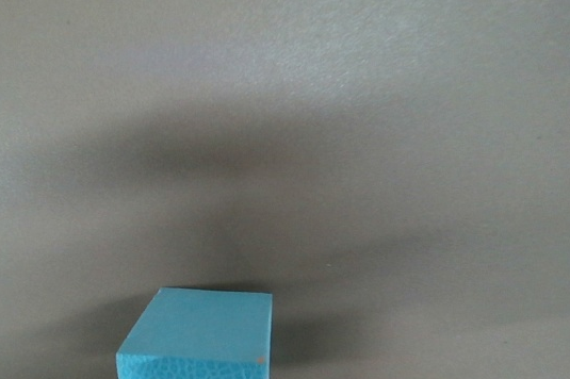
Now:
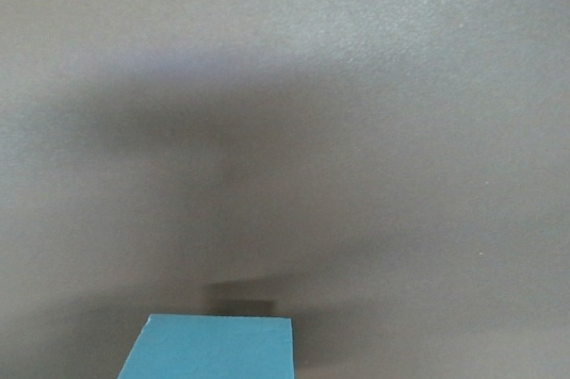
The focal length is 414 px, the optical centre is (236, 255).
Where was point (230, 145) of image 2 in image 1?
[111, 172]
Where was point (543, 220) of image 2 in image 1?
[373, 235]
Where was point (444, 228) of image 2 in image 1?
[293, 241]
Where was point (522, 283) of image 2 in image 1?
[365, 289]
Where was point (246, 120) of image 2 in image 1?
[122, 152]
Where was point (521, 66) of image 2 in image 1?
[333, 110]
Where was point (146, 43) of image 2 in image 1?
[39, 91]
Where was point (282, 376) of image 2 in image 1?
moved
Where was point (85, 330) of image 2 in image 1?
[4, 331]
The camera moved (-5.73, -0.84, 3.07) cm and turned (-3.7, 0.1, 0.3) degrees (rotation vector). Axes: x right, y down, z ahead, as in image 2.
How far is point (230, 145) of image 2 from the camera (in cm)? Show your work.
In image 1: (111, 172)
Lens distortion: small
Without the rotation = (111, 172) rotated by (3.7, -0.1, -0.3) degrees = (108, 144)
Disparity in x = 108 - 230 = -122 px
Pixels from centre = 108 - 236 = -128 px
Depth = (focal length * move right - pixels from centre * move ahead) / disparity = (414 * (-5.73) - (-128) * 3.07) / (-122) = (-2372.22 - (-392.96)) / (-122) = -1979.26 / (-122) = 16.2 cm
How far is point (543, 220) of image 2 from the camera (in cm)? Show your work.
In image 1: (373, 235)
Lens distortion: small
Without the rotation = (373, 235) rotated by (3.7, -0.1, -0.3) degrees = (373, 207)
Disparity in x = 373 - 543 = -170 px
Pixels from centre = 373 - 236 = 137 px
Depth = (focal length * move right - pixels from centre * move ahead) / disparity = (414 * (-5.73) - 137 * 3.07) / (-170) = (-2372.22 - 420.59) / (-170) = -2792.81 / (-170) = 16.4 cm
